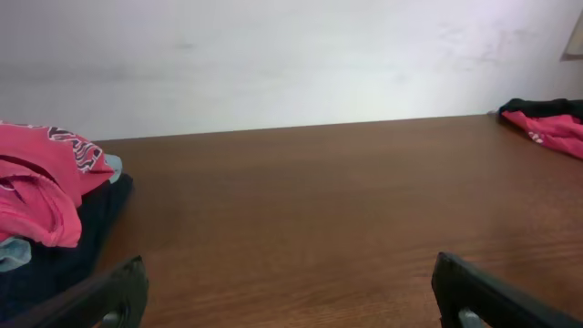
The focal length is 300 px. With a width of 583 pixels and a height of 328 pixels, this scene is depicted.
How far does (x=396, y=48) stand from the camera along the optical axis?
1.998 feet

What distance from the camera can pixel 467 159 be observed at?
1.744 ft

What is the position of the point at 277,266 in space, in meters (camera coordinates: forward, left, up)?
(0.315, 0.016, -0.108)

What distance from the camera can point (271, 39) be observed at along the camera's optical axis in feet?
1.805

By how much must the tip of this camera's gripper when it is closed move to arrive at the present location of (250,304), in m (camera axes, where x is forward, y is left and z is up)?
(0.179, 0.038, -0.097)

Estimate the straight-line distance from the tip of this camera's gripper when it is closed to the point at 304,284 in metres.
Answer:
0.219

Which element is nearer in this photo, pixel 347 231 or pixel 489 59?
pixel 347 231

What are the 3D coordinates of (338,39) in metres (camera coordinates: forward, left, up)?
(0.575, -0.090, 0.244)

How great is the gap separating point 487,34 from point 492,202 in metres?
0.424

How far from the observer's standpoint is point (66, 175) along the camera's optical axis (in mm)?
270

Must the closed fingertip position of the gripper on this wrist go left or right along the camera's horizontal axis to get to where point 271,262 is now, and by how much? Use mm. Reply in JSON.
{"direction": "left", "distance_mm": 22}

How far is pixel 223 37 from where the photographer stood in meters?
0.531

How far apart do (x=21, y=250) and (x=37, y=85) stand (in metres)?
0.411

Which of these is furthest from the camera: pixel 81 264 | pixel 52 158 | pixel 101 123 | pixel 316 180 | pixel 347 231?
pixel 101 123

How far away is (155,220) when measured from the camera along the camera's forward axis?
37.3 centimetres

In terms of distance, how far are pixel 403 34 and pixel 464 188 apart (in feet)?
1.103

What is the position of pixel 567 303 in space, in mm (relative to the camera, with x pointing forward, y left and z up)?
(282, -264, -133)

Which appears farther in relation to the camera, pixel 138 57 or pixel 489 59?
pixel 489 59

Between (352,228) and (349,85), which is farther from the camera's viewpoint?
(349,85)

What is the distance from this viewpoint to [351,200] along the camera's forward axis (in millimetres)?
418

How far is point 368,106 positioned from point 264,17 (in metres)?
0.290

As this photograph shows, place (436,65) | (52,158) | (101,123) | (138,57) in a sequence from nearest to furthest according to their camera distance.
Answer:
(52,158) → (138,57) → (101,123) → (436,65)

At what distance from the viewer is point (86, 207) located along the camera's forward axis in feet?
1.061

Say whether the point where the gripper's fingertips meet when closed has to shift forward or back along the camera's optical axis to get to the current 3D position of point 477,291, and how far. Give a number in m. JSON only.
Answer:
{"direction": "back", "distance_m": 0.022}

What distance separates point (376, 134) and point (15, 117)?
0.680 meters

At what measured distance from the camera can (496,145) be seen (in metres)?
0.587

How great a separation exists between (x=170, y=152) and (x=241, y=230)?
255 mm
